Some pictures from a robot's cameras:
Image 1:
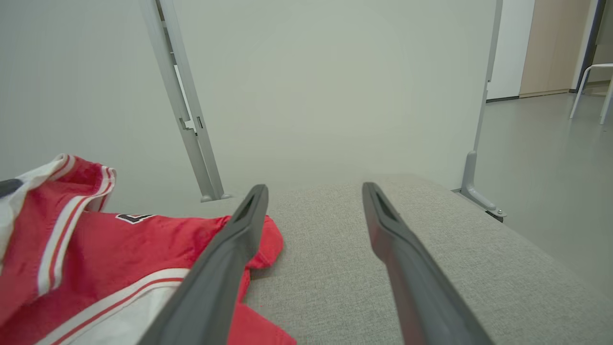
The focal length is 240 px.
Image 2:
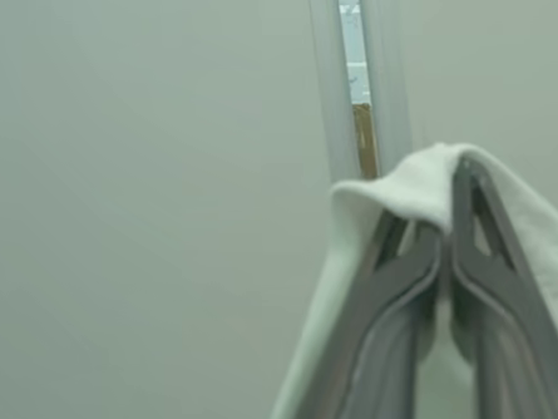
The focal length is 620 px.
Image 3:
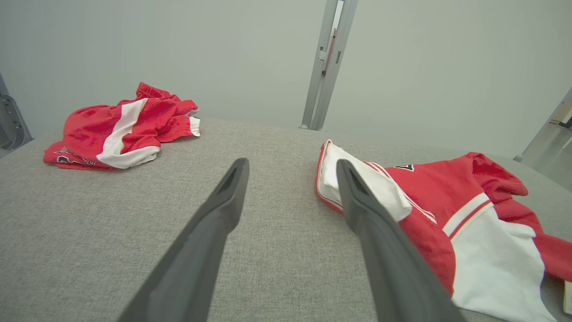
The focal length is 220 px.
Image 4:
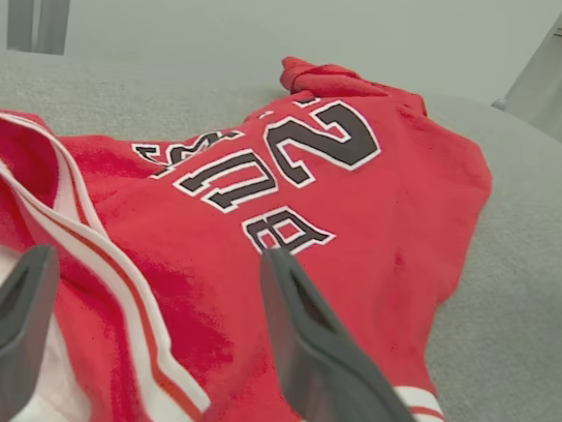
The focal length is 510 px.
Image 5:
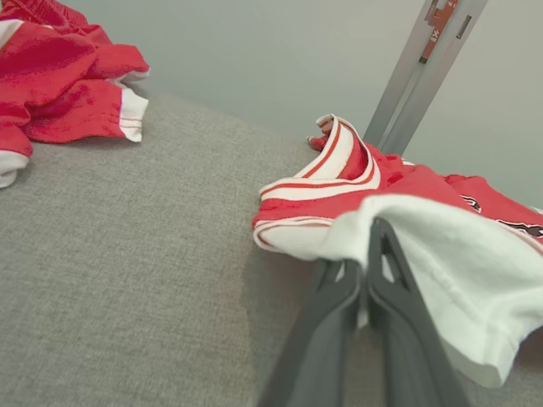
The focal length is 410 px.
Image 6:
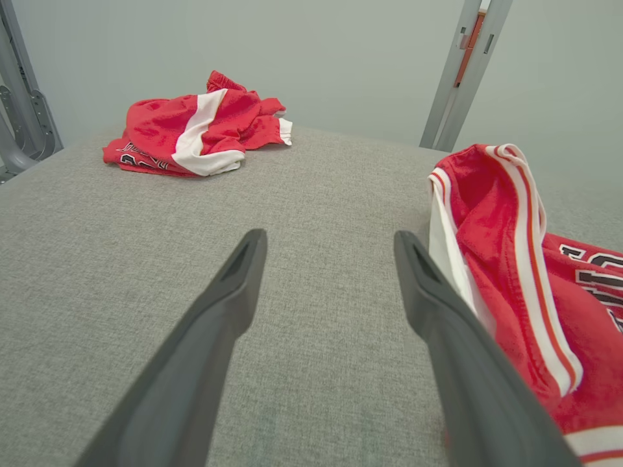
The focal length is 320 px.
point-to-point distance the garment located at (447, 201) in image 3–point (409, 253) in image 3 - 243 mm.
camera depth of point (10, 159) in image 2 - 610 mm.
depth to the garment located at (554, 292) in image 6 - 186 mm.
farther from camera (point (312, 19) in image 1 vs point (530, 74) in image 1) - Point (530, 74) in image 1.
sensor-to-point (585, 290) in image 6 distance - 190 mm.
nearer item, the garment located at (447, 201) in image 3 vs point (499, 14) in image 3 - The garment located at (447, 201) in image 3.
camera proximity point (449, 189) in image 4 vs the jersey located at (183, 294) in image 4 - The jersey located at (183, 294) in image 4.
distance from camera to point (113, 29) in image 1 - 590 mm.
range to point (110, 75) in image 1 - 627 mm.
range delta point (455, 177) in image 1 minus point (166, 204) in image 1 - 142 mm.
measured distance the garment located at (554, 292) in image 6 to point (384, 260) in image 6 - 107 mm.
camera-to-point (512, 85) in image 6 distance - 623 mm.
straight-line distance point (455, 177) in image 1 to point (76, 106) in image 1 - 1289 mm.
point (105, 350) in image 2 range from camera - 609 mm.
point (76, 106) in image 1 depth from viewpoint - 638 mm.
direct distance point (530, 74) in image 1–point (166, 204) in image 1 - 3688 mm.
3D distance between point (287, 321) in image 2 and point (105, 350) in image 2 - 162 mm.
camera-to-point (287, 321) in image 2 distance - 624 mm.
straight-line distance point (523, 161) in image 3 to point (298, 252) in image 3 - 1275 mm.
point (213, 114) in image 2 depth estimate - 629 mm.
